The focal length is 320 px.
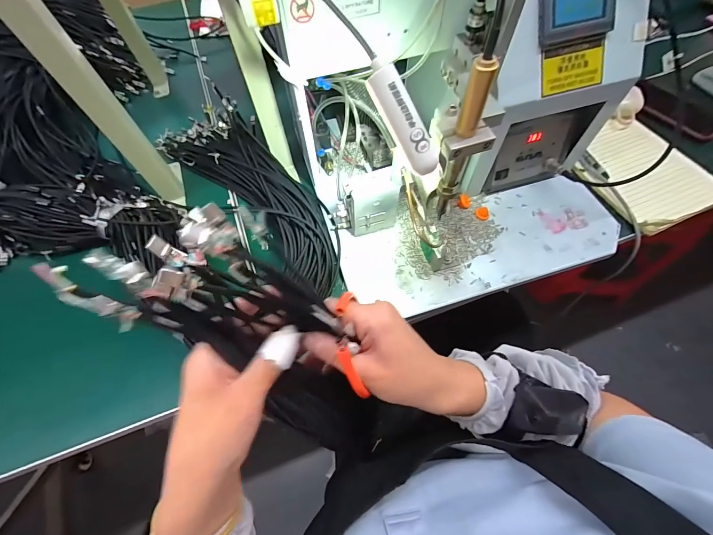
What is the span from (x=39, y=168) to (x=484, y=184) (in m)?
0.697

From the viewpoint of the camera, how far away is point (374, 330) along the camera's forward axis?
0.228m

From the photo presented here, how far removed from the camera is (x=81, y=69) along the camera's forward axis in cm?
34.4

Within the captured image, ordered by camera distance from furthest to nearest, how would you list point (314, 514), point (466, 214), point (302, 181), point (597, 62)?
point (302, 181), point (466, 214), point (597, 62), point (314, 514)

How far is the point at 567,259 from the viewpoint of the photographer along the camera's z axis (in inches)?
16.76

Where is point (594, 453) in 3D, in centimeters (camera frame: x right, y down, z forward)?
(18.1, 14.2, 24.7)

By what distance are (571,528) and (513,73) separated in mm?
405

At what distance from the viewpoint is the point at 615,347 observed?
3.609 ft

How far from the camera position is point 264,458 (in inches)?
12.42

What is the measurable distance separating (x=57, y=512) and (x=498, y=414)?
1213mm

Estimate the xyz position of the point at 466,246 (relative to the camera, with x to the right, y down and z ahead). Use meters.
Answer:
(0.152, -0.028, 0.446)

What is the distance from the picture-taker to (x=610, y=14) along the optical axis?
335mm

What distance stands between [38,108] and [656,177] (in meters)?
1.028

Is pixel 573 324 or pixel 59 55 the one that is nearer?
pixel 59 55

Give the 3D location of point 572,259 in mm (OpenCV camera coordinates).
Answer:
(284, -11, 425)

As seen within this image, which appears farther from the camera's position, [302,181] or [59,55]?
[302,181]

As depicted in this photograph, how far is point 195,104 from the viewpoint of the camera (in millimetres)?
679

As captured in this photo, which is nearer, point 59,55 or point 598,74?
point 59,55

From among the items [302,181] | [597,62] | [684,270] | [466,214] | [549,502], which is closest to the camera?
[549,502]

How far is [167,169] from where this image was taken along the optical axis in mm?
486

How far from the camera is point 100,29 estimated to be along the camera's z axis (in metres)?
0.636

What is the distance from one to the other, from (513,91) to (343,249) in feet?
0.902

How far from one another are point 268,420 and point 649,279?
104.9 centimetres
